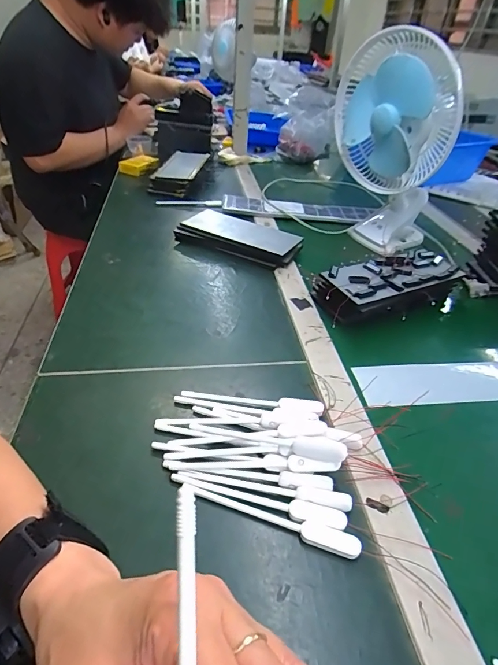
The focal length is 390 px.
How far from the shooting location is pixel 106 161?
1165mm

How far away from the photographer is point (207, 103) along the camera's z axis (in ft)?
3.159

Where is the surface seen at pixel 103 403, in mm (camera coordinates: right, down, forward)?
(-145, 71, 391)

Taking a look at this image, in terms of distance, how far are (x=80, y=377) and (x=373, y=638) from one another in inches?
13.57

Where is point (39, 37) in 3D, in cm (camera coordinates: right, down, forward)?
(-53.5, -75.3, 100.0)

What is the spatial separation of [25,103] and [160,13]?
1.433 feet

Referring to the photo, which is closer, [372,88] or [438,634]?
[438,634]

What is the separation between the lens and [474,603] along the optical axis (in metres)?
0.278

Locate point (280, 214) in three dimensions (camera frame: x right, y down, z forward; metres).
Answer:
(0.063, -0.234, 0.778)

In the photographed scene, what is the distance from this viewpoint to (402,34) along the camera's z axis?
1.774 ft

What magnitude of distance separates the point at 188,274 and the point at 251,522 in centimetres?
38.6

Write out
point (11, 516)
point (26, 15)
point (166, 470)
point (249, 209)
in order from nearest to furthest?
1. point (11, 516)
2. point (166, 470)
3. point (249, 209)
4. point (26, 15)

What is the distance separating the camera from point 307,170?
1.083 metres

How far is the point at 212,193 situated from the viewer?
832 millimetres

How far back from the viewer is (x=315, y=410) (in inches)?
15.37

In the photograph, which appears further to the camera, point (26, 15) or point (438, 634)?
point (26, 15)

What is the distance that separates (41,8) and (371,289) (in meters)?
1.216

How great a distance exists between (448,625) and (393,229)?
61.2 cm

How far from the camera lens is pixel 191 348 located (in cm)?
46.9

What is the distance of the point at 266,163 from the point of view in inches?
42.72

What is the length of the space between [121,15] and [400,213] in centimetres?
93.0

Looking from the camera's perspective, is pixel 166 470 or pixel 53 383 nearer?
pixel 166 470

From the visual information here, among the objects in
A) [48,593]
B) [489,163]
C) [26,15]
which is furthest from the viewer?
[489,163]
